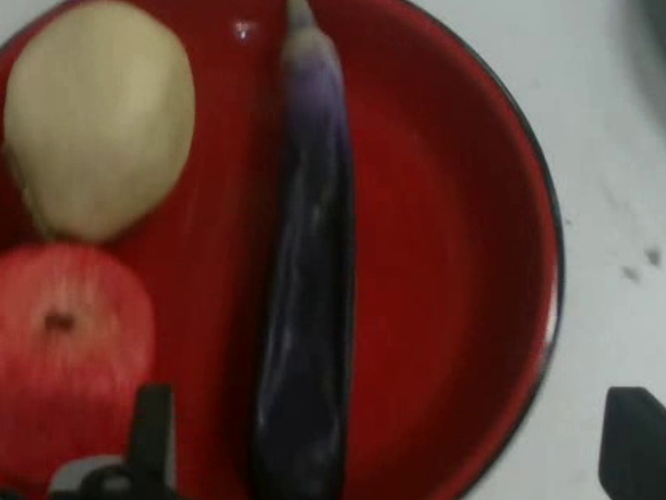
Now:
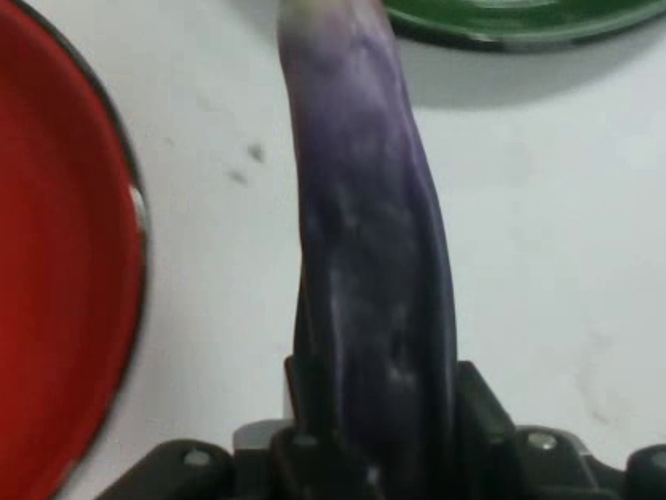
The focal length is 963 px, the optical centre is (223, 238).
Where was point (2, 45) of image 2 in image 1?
[443, 92]
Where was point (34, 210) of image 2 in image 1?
[427, 246]
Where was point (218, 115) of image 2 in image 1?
[620, 211]
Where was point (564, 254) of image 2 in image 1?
out of view
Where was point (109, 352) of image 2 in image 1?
[487, 395]
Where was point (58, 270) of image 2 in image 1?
[439, 308]
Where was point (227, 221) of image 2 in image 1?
[611, 311]
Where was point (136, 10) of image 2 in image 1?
[560, 97]
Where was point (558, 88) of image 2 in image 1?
out of view
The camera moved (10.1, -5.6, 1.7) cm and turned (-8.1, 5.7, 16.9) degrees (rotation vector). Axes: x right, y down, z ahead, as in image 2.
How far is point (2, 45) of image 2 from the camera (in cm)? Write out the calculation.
In image 1: (443, 92)
Lens distortion: small
Without the rotation = (443, 92) rotated by (8.1, -5.7, -16.9) degrees = (279, -92)
Shift in x = 279 - 2 = 277 px
Pixels from centre = 279 - 223 = 56 px
Depth = (focal length · move right - pixels from centre · move ahead) / shift = (963 · 10.1 - 56 · 1.7) / 277 = (9726.3 - 95.2) / 277 = 9631.1 / 277 = 34.8 cm
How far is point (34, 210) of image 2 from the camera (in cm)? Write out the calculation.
In image 1: (427, 246)
Lens distortion: small
Without the rotation = (427, 246) rotated by (8.1, -5.7, -16.9) degrees = (305, 66)
Shift in x = 305 - 34 = 271 px
Pixels from centre = 305 - 223 = 82 px
Depth = (focal length · move right - pixels from centre · move ahead) / shift = (963 · 10.1 - 82 · 1.7) / 271 = (9726.3 - 139.4) / 271 = 9586.9 / 271 = 35.4 cm
